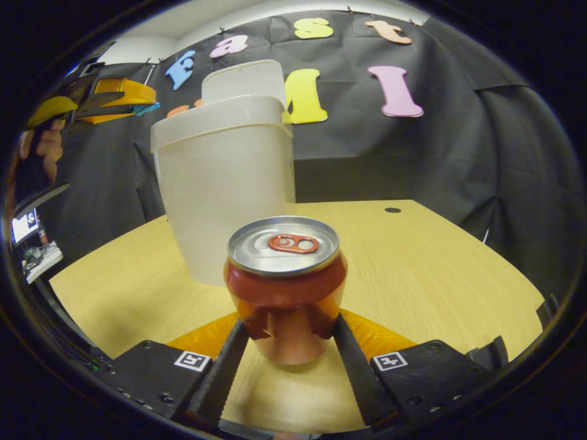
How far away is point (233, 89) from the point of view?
12.63 inches

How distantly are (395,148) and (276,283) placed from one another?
27.88 inches

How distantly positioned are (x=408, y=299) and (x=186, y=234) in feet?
1.047

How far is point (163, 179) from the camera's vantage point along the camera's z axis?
8.55 inches

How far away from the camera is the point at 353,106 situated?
1.862ft

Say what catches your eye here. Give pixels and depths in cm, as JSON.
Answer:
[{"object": "desk", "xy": [419, 275], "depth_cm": 24.3}, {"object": "can", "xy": [285, 288], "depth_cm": 7.8}]

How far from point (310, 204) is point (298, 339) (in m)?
0.648

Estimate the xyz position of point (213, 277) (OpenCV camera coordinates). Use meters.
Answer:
(-0.124, 0.099, 0.270)

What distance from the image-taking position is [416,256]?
296mm

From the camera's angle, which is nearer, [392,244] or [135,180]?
[392,244]

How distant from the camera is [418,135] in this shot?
0.534 m

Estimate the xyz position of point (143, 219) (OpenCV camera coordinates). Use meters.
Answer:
(-0.898, -0.017, 0.911)

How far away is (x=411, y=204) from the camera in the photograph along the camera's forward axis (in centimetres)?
61.5

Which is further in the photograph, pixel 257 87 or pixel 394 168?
pixel 394 168

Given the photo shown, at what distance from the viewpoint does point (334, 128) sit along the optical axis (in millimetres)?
618

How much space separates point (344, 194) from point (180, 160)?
601 millimetres

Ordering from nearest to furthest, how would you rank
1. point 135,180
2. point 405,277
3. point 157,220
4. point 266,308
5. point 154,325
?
point 266,308, point 154,325, point 405,277, point 157,220, point 135,180

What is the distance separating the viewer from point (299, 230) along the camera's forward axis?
4.12 inches
